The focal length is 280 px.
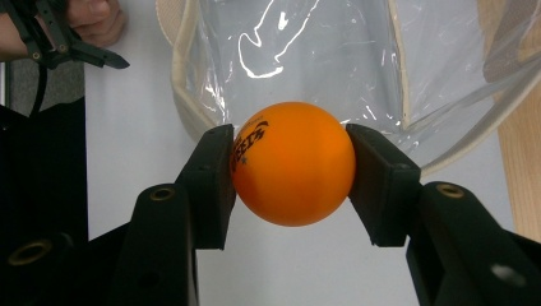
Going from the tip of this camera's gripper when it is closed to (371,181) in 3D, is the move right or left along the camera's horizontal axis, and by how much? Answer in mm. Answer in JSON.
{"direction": "right", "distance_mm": 21}

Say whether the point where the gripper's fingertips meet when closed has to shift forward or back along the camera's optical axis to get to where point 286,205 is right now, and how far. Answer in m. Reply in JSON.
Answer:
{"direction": "back", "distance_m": 0.027}

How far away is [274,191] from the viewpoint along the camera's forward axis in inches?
3.31

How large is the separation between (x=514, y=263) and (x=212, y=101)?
31.2 cm

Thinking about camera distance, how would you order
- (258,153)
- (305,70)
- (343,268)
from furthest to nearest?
(305,70)
(343,268)
(258,153)

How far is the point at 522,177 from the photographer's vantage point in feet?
1.082

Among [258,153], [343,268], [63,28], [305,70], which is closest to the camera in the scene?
[258,153]

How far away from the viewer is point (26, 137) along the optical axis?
0.467 metres

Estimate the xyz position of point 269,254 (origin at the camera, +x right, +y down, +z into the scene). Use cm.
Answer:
(0.0, 11.8, 32.1)

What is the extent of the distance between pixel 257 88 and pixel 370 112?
0.456 feet

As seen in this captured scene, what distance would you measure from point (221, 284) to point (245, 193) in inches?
10.80

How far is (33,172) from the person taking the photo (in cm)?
44.7

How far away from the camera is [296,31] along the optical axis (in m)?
0.343

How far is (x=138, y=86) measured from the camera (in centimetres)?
34.7

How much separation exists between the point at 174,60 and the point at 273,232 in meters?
0.245

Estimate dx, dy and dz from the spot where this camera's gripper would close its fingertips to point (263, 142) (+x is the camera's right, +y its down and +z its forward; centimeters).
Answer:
(-1.1, -1.0, -2.6)

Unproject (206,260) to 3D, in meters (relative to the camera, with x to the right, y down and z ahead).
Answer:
(-0.075, 0.126, 0.323)

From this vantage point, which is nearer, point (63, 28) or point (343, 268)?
point (63, 28)

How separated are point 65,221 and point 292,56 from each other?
0.431m

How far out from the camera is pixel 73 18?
272mm

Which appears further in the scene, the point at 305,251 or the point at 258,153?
the point at 305,251

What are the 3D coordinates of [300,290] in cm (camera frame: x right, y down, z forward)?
(3.5, 15.7, 31.6)

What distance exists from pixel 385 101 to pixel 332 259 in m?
0.196

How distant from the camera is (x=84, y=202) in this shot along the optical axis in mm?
439

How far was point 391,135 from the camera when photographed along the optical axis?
326 mm

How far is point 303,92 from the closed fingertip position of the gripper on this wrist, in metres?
0.239

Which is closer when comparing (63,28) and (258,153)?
(258,153)
